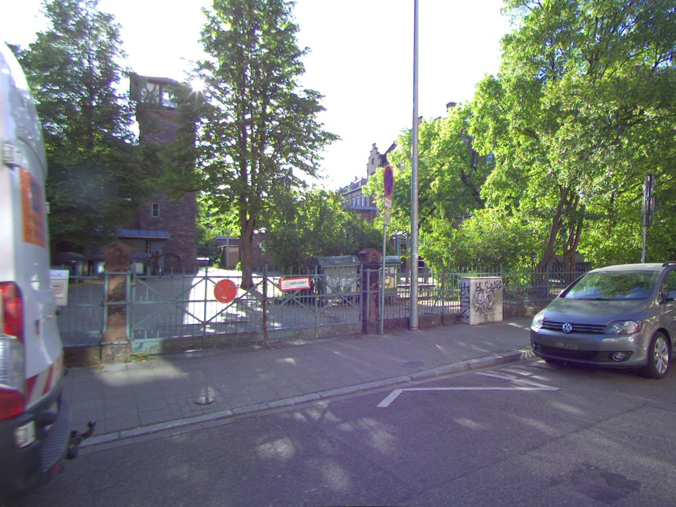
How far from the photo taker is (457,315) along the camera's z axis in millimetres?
9493

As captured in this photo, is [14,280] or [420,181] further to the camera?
[420,181]

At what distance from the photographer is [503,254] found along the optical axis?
13.6 metres

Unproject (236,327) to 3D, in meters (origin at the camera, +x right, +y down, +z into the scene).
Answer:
(-2.07, 1.46, 8.71)

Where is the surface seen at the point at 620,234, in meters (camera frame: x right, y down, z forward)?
(10.89, -0.69, 15.32)

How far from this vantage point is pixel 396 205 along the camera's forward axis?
41.7m

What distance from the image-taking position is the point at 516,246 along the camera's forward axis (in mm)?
13776

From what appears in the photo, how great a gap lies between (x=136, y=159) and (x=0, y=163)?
21.3m

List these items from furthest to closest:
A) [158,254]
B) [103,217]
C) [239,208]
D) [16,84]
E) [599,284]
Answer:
[158,254], [103,217], [239,208], [599,284], [16,84]

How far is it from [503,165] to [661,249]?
695 cm

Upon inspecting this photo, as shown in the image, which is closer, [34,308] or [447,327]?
[34,308]

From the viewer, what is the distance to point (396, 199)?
37.0 metres

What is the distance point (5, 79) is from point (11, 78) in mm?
276

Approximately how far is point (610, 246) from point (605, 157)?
6.72 meters

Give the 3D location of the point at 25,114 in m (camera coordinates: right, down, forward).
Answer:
(-1.72, -0.74, 2.42)

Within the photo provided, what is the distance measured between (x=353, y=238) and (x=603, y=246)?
9.90 metres

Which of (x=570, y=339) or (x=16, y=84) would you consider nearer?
(x=16, y=84)

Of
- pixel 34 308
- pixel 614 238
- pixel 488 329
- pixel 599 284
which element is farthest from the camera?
pixel 614 238

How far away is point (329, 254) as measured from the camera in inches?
491

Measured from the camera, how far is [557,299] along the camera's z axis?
249 inches

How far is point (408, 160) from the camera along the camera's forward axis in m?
8.83

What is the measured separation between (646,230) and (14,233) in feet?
63.1

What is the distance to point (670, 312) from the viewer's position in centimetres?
571
